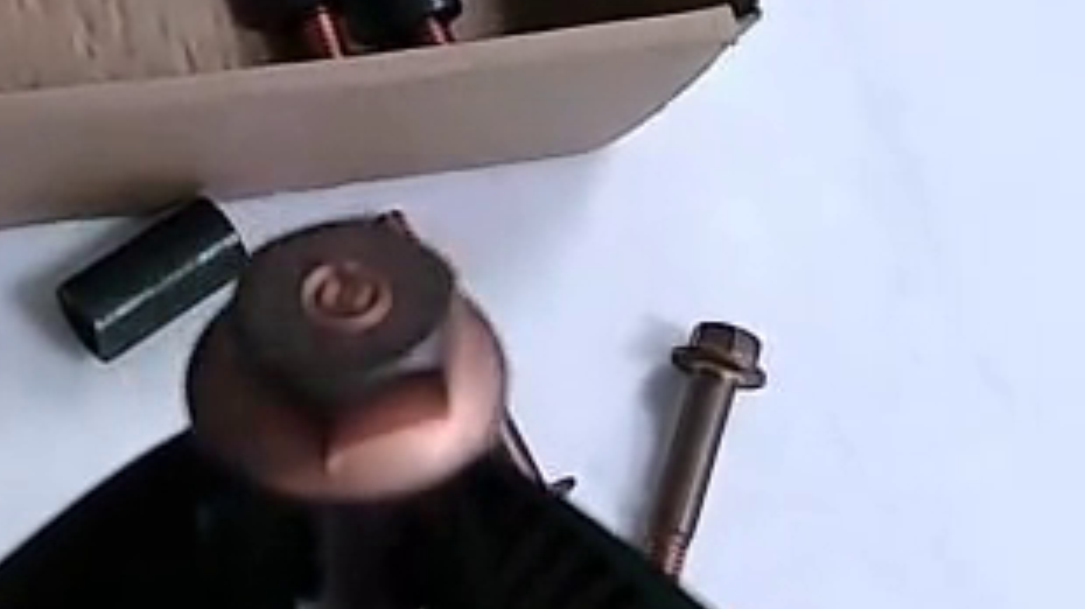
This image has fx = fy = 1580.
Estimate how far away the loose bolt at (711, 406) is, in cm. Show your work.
Real span ≈ 4.4 cm
Edge pixels: (694, 536), (723, 325)
Apparent span = √((723 - 694)² + (536 - 325)²) = 213 px
Depth = focal length × real span / apparent span = 1580 × 4.4 / 213 = 32.6 cm
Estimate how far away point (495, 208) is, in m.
0.341
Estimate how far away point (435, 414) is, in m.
0.110
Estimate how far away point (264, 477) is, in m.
0.111
